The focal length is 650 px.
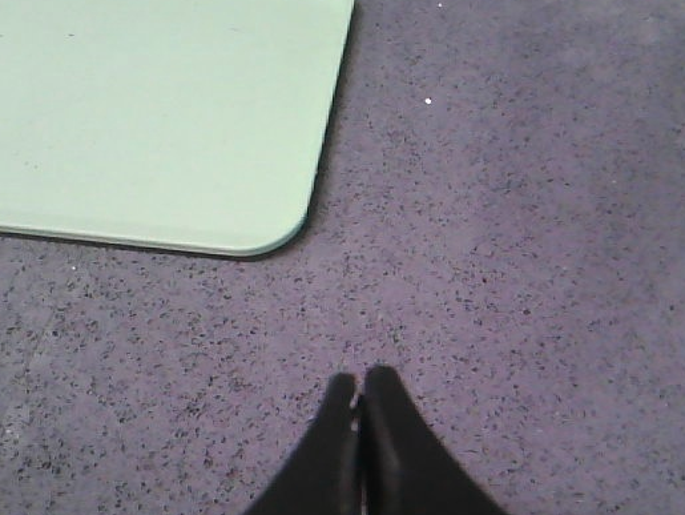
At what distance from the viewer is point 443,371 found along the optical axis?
1.020 feet

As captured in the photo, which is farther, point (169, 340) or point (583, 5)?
point (583, 5)

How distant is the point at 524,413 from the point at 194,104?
0.899ft

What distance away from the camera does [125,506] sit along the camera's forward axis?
0.910 feet

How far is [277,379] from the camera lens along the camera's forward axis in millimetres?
309

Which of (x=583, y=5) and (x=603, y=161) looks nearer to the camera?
(x=603, y=161)

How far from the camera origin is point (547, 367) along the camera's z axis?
312 mm

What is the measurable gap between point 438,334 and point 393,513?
0.829 ft

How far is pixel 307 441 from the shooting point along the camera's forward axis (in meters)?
0.090

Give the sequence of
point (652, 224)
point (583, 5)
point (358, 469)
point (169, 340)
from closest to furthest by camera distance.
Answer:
1. point (358, 469)
2. point (169, 340)
3. point (652, 224)
4. point (583, 5)

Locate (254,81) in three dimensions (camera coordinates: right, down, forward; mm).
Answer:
(-58, -117, 434)

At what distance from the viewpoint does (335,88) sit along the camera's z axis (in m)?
0.434

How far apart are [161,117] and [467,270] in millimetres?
215

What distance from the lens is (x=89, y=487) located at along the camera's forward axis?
0.282m

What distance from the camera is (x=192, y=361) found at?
0.316 metres

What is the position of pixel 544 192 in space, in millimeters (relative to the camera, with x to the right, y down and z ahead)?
(118, -38, 378)

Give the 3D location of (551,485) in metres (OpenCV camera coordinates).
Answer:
(0.088, 0.096, 0.279)

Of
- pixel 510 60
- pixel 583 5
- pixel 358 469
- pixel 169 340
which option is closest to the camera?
pixel 358 469

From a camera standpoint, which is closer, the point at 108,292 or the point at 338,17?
the point at 108,292

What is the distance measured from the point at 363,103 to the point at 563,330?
19.6 cm

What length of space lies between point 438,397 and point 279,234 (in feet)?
0.384

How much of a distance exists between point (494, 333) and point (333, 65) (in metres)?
0.218

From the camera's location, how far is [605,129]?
409 mm
